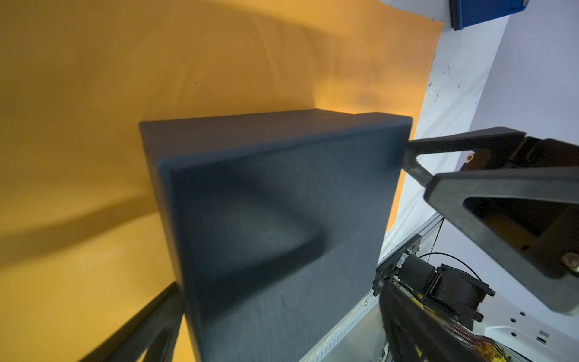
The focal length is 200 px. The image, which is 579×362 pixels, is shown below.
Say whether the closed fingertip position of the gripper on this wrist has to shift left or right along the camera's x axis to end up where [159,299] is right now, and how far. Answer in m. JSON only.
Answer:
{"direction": "left", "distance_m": 0.049}

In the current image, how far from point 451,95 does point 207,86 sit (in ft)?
1.413

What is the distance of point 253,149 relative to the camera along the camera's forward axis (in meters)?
0.063

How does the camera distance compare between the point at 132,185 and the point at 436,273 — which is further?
the point at 436,273

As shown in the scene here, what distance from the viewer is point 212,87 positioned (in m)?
0.118

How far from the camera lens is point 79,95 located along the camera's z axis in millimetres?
86

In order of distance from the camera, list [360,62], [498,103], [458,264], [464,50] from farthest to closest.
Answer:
1. [458,264]
2. [498,103]
3. [464,50]
4. [360,62]

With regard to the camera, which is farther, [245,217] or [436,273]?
[436,273]

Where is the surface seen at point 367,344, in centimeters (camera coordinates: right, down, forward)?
(22.2, 41.8, 54.7)

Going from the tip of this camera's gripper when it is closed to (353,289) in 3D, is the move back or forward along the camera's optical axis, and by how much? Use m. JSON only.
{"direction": "forward", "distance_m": 0.044}

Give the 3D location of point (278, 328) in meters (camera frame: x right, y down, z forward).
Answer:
(-0.003, 0.068, 0.099)

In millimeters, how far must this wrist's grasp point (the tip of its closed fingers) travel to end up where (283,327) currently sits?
20

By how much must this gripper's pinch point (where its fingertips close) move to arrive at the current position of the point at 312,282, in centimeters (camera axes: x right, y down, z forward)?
(1.5, -0.1, 1.1)

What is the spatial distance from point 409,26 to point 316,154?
9.28 inches

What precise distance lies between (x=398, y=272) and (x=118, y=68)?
54.0 centimetres

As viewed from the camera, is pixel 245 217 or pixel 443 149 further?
pixel 443 149

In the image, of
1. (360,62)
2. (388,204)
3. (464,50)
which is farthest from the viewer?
(464,50)

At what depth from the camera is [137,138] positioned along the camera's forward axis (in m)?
0.103

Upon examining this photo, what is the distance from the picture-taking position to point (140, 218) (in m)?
0.116

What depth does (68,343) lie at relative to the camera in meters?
0.113

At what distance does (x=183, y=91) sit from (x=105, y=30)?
35mm

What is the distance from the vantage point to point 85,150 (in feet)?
0.306

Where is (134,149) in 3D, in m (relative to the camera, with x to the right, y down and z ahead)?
(-0.077, -0.014, 0.104)

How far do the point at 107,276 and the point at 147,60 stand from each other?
0.365ft

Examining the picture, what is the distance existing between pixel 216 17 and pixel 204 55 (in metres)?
0.019

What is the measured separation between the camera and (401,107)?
263mm

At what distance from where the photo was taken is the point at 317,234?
0.310 ft
